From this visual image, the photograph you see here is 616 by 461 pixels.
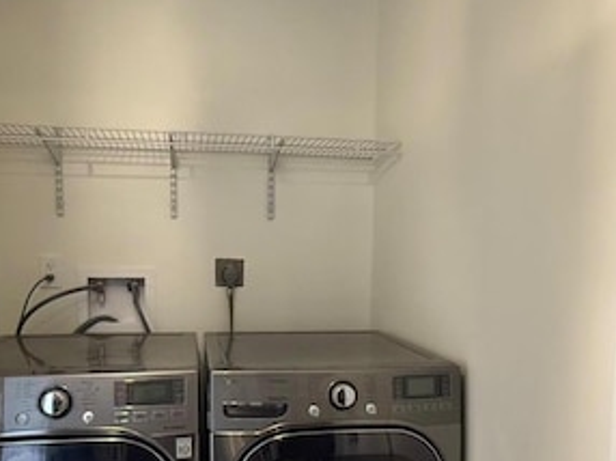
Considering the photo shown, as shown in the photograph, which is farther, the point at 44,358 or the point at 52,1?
the point at 52,1

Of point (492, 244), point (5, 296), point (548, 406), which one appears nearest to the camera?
point (548, 406)

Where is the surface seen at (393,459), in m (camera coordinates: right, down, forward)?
(0.22, 0.59, 1.35)

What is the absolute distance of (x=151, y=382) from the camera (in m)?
1.24

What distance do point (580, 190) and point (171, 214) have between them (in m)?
1.41

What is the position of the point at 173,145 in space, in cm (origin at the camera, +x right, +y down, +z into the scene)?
(-50, -29, 205)

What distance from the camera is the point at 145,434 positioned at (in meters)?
1.22

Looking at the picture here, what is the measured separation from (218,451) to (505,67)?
1126mm

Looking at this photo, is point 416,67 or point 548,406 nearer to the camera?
point 548,406

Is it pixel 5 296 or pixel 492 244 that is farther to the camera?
pixel 5 296

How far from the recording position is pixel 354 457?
133 centimetres

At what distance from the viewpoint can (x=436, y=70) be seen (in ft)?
5.75

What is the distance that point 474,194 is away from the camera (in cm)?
147

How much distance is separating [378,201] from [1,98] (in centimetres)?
141

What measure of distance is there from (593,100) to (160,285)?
4.91 ft

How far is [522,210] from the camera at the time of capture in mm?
1258

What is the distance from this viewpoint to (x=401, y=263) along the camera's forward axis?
1.93m

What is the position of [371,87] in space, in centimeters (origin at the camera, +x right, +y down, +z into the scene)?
(24, -54, 229)

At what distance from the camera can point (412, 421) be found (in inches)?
53.2

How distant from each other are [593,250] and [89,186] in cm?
163

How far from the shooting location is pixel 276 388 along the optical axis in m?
1.30

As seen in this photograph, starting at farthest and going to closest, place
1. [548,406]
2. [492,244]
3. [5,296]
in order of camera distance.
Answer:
[5,296], [492,244], [548,406]

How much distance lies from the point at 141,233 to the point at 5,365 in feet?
2.63
